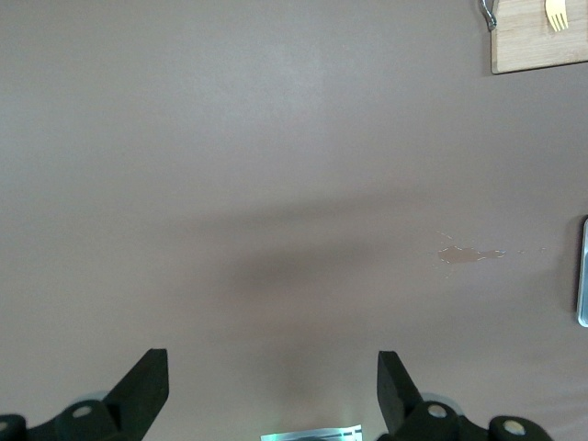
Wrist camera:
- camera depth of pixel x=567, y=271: 61 cm
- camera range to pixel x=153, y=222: 57 cm
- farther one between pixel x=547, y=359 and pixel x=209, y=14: pixel x=547, y=359
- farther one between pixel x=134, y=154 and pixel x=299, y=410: pixel x=299, y=410
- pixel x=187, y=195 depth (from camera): 56 cm
